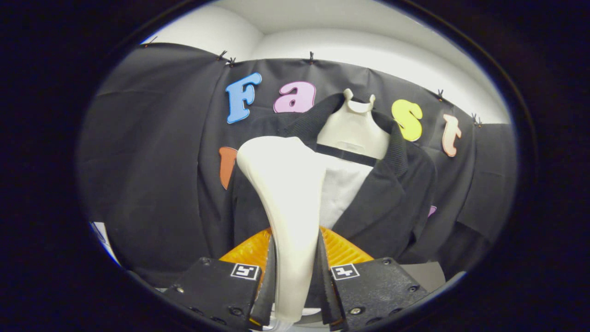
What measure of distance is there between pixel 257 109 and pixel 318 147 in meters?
0.60

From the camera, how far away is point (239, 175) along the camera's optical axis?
0.24 metres

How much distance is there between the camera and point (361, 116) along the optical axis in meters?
0.23

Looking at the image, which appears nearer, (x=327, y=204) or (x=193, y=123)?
(x=327, y=204)

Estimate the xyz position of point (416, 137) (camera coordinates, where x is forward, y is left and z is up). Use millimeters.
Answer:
(533, -567, 172)

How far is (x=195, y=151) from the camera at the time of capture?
0.63m

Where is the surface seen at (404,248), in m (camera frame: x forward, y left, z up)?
(0.185, -0.201, -0.175)

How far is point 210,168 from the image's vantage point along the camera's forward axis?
0.71 m

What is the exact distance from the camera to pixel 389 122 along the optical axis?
0.710 feet

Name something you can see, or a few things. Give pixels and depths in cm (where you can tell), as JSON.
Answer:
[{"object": "cream hanger form", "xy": [354, 126]}, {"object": "black jacket", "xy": [392, 198], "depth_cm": 18.8}, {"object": "white wall", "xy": [351, 44]}, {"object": "pale shirt", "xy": [339, 188], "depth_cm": 22.0}, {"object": "steamer", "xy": [288, 193], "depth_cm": 12.7}, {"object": "black cloth wall", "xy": [151, 161]}]

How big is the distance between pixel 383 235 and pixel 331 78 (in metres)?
0.81

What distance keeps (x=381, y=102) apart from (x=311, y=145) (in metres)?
0.61

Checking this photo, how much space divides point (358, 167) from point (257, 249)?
19.0cm

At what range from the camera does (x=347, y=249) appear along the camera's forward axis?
0.09m

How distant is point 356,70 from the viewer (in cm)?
58.5

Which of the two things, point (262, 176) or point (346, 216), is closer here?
point (262, 176)

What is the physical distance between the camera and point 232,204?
256 mm

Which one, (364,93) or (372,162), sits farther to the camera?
(364,93)
